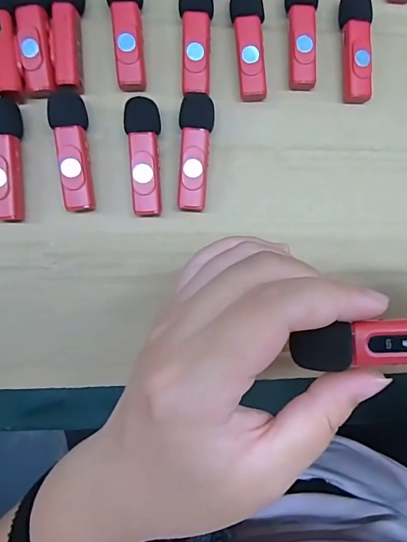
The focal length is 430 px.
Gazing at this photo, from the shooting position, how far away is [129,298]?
25.3 centimetres

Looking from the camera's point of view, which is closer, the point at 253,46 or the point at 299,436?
the point at 299,436

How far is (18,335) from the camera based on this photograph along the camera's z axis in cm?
25.9

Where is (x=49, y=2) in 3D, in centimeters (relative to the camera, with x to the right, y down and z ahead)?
(-8.2, -14.7, 24.0)

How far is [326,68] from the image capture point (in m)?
0.254

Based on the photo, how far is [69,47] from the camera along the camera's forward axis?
24.1cm

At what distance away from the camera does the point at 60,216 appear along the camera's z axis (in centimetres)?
25.7

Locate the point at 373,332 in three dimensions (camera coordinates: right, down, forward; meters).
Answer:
(0.060, 0.022, 0.143)

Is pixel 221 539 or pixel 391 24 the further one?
pixel 391 24

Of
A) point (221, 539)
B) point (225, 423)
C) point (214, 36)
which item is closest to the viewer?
point (225, 423)

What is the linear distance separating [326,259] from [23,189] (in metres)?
0.179

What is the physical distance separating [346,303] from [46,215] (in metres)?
0.187

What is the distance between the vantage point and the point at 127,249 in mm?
254

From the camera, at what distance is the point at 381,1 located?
25.4 centimetres

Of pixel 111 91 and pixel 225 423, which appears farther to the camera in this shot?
pixel 111 91

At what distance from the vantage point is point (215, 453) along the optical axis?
0.136m

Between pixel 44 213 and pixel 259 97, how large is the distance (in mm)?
142

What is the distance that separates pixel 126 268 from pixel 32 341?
68 mm

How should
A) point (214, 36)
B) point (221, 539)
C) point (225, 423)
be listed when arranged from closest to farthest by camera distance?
point (225, 423), point (221, 539), point (214, 36)

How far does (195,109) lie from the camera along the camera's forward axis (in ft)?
0.798

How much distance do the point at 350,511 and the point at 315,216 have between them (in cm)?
23.5

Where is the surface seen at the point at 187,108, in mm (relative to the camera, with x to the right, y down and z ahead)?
(-8, -93, 244)
